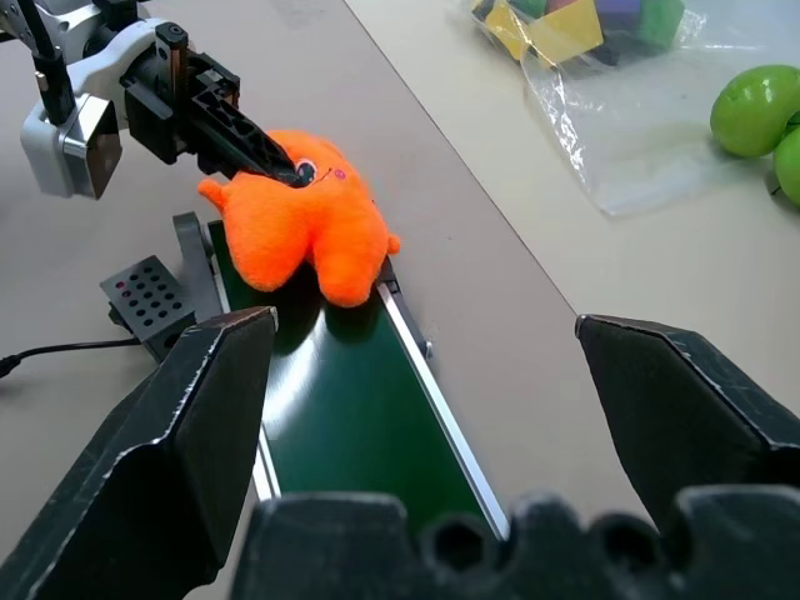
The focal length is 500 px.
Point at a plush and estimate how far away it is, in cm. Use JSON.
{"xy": [326, 224], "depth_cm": 25.2}
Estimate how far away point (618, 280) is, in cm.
35.0
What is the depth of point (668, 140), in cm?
43.0
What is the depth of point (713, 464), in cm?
6.5
